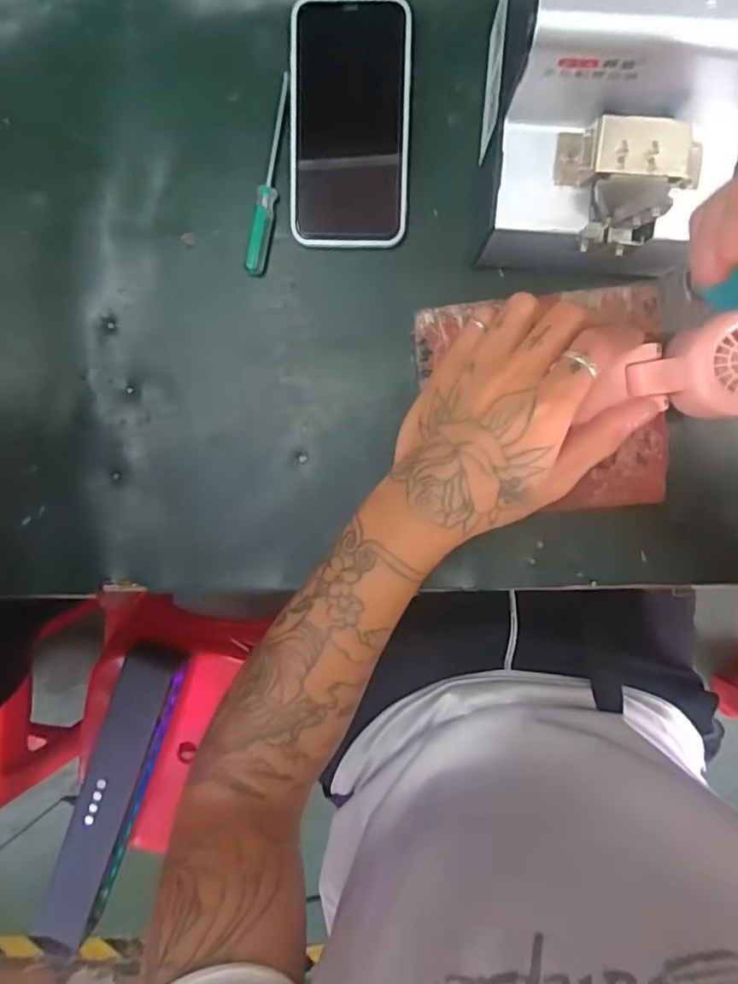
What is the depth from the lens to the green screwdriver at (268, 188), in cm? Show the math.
Edges: (288, 74), (251, 276)
Actual size parallel to the image plane ~ 13.3 cm
Size in the image = sqrt((288 - 251)**2 + (276 - 74)**2) = 205 px
Focal length ~ 600 px
Depth = focal length * actual size / size in the image = 600 * 13.3 / 205 = 38.9 cm
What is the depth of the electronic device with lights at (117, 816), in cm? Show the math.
Edges: (160, 648), (59, 949)
Actual size parallel to the image plane ~ 37.5 cm
Size in the image = sqrt((160 - 59)**2 + (949 - 648)**2) = 317 px
Depth = focal length * actual size / size in the image = 600 * 37.5 / 317 = 71.0 cm
